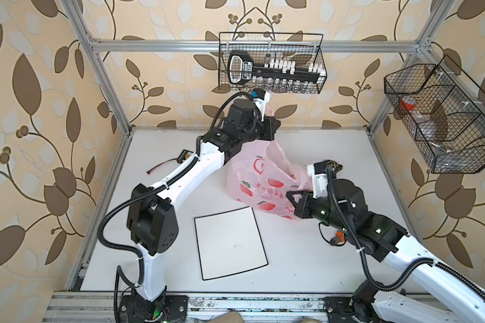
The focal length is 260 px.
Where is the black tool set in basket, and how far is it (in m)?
(271, 75), 0.867 m
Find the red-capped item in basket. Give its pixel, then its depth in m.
(408, 105), 0.904 m
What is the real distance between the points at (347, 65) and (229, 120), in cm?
63.0
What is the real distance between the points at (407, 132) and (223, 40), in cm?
68.3
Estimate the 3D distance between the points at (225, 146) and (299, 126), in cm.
74.9
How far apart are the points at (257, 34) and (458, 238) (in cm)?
92.2
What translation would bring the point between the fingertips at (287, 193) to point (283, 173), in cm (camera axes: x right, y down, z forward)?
-0.2, -5.3, 5.4
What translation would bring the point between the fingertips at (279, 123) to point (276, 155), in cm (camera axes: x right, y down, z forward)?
-0.4, 10.2, 4.2
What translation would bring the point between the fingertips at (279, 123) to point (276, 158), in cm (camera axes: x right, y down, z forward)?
-0.5, 11.1, 4.2
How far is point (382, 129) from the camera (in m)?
1.200
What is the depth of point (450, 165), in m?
0.670
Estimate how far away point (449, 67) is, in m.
0.826
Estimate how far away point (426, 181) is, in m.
0.927
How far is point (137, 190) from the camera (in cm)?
50.7
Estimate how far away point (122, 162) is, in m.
1.125
